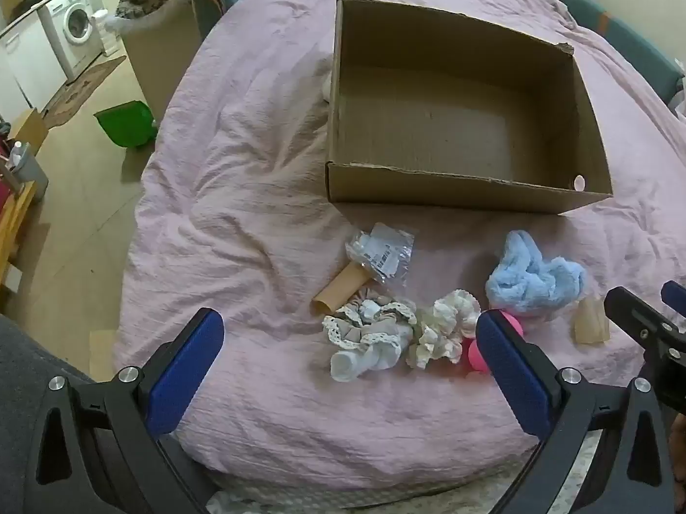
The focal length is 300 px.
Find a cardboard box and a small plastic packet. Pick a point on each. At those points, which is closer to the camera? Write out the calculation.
Cardboard box: at (450, 109), depth ≈ 32.9 cm
Small plastic packet: at (382, 250), depth ≈ 24.3 cm
Compare the depths: 24.3 < 32.9
Answer: small plastic packet
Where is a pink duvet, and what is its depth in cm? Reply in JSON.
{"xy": [238, 227], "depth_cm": 25.9}
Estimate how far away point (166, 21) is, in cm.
53.1
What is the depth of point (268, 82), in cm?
37.6
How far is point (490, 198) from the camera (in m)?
0.249
